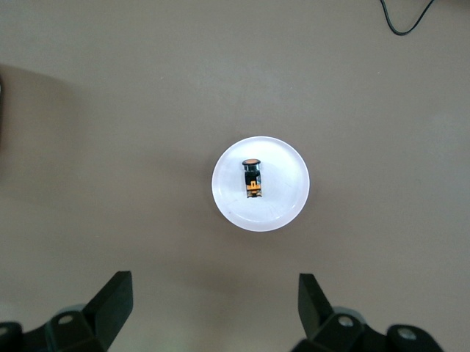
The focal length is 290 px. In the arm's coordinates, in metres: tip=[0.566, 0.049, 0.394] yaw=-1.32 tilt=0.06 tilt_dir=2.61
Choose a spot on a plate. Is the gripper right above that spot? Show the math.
Plate: at (283, 168)
Spot straight below the gripper: (237, 176)
Offset right in the image ≈ 0.088 m
Offset up in the image ≈ 0.016 m
Image right, in the arm's axes = (cos(yaw), sin(yaw)) = (cos(-1.32), sin(-1.32)) = (0.248, -0.969)
Image up, in the arm's axes = (-sin(yaw), cos(yaw)) = (0.969, 0.248)
Move = offset right × image right + offset up × image up = 0.088 × (0.248, -0.969) + 0.016 × (0.969, 0.248) = (0.037, -0.081) m
Goal = tip + move = (0.566, 0.049) + (0.037, -0.081) = (0.603, -0.032) m
Length of the move = √(0.037² + (-0.081)²) = 0.089 m
Lined up (within 0.02 m)? 0.089 ≥ 0.02, so no
